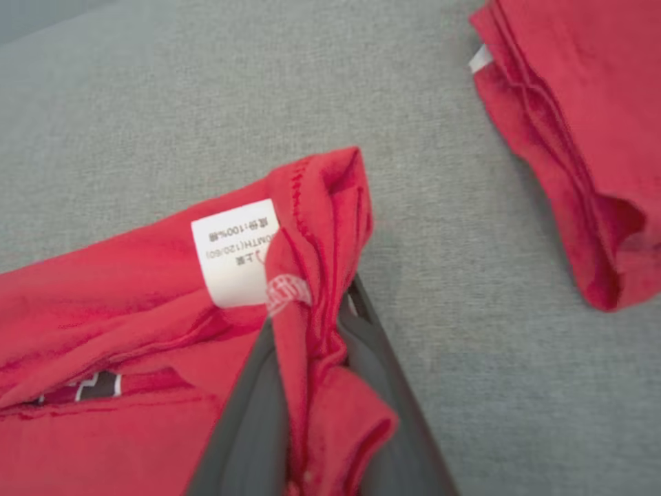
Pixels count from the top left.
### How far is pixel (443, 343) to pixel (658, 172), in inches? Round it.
3 in

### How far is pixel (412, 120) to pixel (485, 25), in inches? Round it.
2 in

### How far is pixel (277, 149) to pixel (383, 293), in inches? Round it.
3 in

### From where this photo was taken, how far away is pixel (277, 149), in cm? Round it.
17 cm

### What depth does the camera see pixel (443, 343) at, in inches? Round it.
5 in

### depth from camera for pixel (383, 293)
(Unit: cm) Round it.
14 cm

